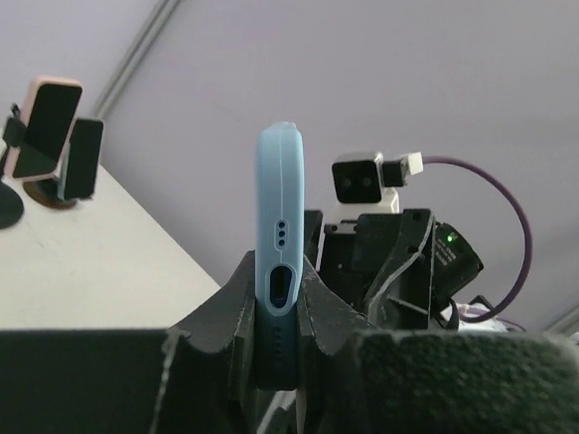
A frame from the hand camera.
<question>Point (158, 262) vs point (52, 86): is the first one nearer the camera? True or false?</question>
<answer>false</answer>
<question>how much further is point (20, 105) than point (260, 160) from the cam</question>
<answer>64.0 centimetres</answer>
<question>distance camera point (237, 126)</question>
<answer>84.2 centimetres</answer>
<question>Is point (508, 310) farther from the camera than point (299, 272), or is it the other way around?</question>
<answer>point (508, 310)</answer>
